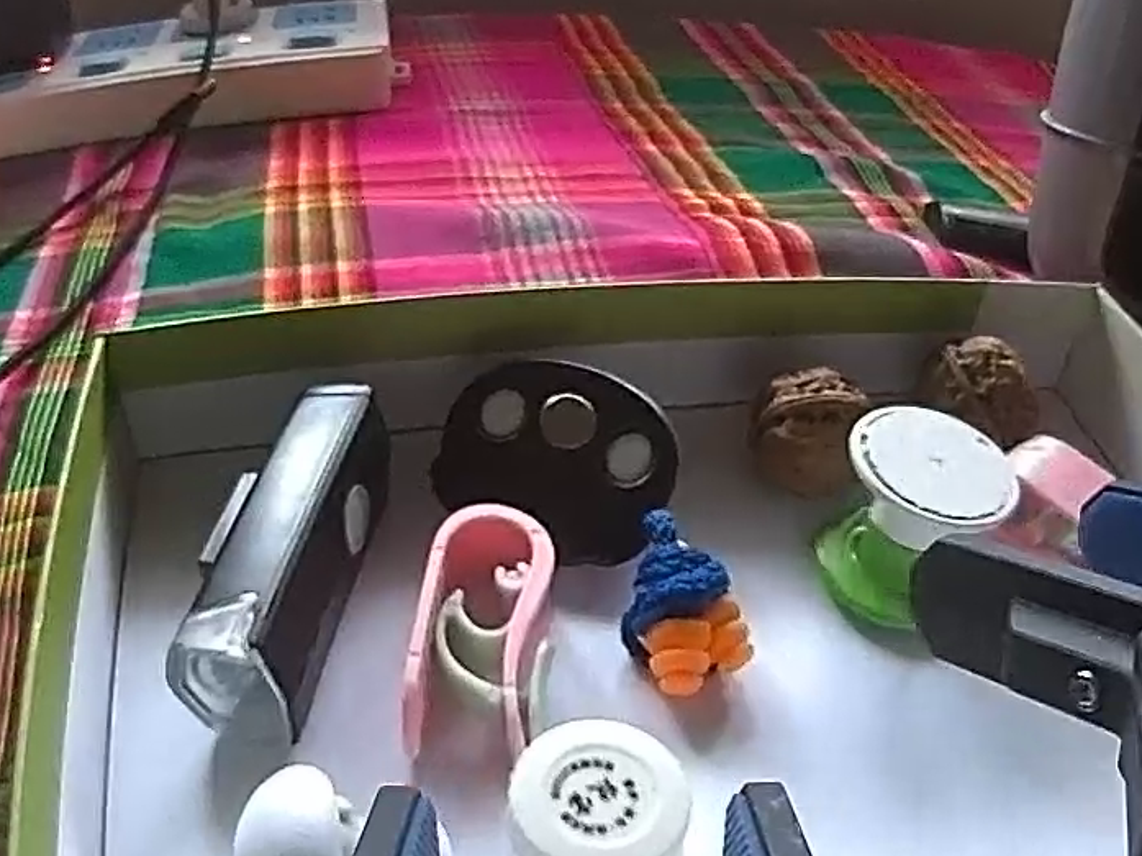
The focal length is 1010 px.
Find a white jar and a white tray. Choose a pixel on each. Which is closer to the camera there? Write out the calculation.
White jar: at (597, 812), depth ≈ 14.2 cm
White tray: at (908, 820), depth ≈ 16.4 cm
Comparison: 14.2 < 16.4
Closer: white jar
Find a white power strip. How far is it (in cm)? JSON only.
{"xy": [138, 82], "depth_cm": 31.5}
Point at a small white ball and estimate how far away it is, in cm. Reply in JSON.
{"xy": [289, 825], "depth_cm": 13.0}
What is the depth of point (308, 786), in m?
0.135
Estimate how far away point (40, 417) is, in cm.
21.9
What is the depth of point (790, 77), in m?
0.411
